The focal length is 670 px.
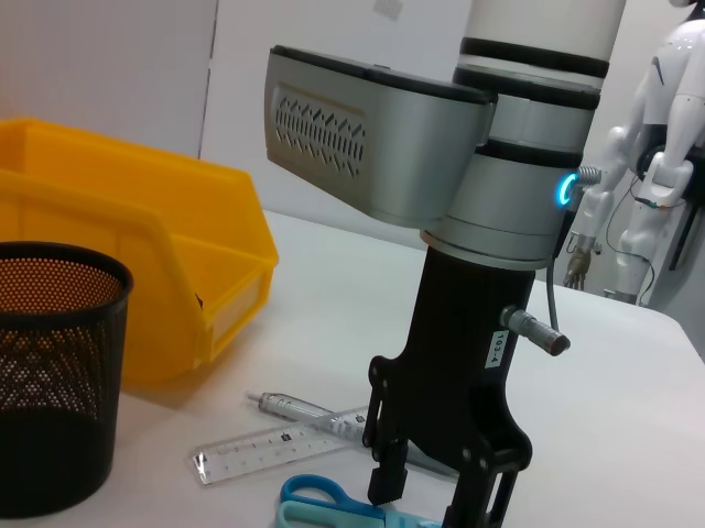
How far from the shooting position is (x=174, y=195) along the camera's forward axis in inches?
19.80

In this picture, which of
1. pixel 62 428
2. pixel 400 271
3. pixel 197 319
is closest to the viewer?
pixel 62 428

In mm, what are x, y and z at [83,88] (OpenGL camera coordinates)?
(-231, 158, -599)

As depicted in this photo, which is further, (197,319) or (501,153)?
(197,319)

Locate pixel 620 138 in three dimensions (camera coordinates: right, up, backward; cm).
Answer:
(82.0, 38.3, -201.1)

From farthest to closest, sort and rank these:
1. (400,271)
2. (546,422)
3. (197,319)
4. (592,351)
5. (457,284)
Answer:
(400,271) → (592,351) → (546,422) → (197,319) → (457,284)

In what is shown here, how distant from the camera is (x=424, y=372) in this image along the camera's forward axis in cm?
28.4

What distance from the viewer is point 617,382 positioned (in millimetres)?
568

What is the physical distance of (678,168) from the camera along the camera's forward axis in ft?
5.580

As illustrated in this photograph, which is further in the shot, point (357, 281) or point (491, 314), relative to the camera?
point (357, 281)

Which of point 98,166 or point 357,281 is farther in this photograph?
point 357,281

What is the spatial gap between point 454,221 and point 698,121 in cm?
168.9

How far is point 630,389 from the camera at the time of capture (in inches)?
22.03

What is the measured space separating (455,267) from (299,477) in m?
0.164

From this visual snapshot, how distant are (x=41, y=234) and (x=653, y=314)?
0.636 m

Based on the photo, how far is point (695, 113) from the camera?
5.476ft

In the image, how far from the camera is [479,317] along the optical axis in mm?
262

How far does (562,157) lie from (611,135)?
6.472ft

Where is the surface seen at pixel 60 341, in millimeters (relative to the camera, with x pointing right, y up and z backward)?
(-118, -31, -281)

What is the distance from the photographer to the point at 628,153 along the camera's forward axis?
2.008 m

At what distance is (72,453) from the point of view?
308 mm

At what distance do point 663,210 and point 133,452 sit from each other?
1634mm

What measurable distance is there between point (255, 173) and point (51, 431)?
0.574m
